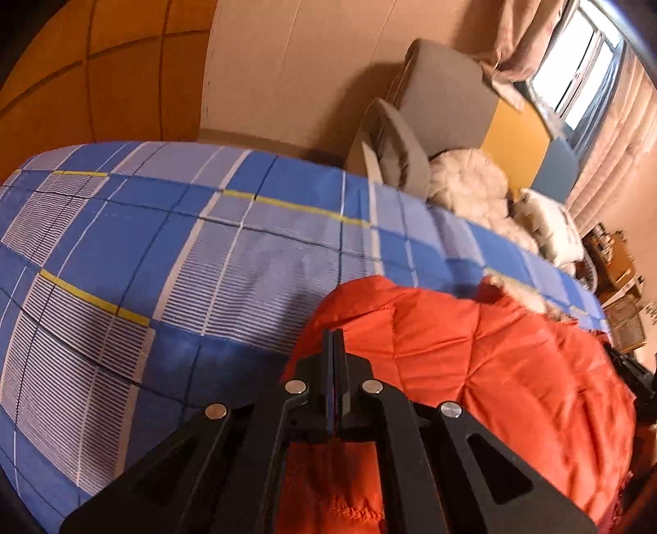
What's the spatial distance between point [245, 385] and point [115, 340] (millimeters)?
about 100 mm
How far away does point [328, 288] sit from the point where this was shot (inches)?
about 7.9 in
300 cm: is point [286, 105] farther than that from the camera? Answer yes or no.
no
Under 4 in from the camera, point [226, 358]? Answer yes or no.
no
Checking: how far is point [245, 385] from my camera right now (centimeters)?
about 14.2 cm
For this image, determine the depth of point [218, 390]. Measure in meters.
about 0.134 m
